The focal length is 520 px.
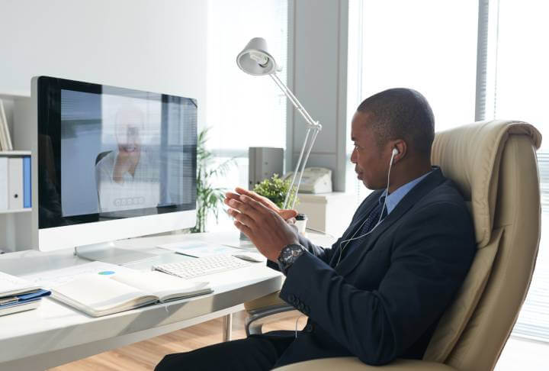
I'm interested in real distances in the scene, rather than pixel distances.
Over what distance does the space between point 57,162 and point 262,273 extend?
715 millimetres

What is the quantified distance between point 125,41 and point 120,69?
23cm

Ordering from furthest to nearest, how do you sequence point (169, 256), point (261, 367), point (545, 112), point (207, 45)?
point (207, 45)
point (545, 112)
point (169, 256)
point (261, 367)

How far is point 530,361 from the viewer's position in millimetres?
3023

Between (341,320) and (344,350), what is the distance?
0.20 metres

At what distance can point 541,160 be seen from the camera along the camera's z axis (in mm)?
3307

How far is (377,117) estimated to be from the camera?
1.42 metres

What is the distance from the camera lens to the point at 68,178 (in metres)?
1.63

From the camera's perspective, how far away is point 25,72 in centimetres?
361

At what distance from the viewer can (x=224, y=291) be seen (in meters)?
1.44

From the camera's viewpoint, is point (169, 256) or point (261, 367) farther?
point (169, 256)

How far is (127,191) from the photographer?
1.83 metres

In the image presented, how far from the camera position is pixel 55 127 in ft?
5.19

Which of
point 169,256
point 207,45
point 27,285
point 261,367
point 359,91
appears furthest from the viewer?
point 207,45

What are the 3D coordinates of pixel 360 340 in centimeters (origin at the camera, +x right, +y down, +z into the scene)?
(19, 34, 114)

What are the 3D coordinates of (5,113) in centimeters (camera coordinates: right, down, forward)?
(-179, -48, 348)

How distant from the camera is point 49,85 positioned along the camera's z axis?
5.12 feet

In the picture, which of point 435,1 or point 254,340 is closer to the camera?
point 254,340

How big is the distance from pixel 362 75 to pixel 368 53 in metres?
0.18

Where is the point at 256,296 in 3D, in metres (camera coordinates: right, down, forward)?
(-0.05, 0.33, 1.57)

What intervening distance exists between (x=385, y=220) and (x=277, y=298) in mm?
641

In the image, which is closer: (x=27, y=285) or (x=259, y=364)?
(x=27, y=285)

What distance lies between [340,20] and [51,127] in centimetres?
293
